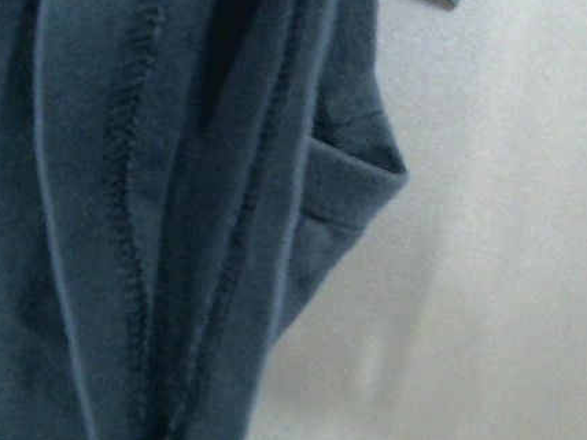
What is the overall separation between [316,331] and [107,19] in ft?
0.289

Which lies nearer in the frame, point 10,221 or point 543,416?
point 10,221

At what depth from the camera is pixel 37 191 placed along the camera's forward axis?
0.137 meters

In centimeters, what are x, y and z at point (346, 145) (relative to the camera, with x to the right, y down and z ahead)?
(1.2, -1.7, 15.0)

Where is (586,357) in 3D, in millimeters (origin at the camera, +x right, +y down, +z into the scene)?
(82, 39, 179)

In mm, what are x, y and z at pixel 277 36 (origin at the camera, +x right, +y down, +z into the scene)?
(-3, -38, 134)

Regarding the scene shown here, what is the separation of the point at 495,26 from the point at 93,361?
0.129 metres

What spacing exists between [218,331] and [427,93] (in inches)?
3.15

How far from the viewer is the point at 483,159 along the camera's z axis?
0.550ft

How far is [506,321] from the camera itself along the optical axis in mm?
172

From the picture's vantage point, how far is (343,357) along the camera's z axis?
0.162 m

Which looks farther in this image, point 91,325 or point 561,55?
point 561,55

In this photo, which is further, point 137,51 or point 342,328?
point 342,328

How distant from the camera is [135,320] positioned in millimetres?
142

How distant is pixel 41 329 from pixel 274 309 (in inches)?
2.05

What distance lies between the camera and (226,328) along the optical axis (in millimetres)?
133

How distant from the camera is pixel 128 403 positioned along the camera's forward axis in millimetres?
142

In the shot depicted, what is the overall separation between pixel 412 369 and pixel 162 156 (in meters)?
0.085

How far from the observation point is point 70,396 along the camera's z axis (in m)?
0.139

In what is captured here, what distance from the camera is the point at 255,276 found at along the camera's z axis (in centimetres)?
13.2

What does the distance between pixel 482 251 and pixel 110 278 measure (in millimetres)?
95
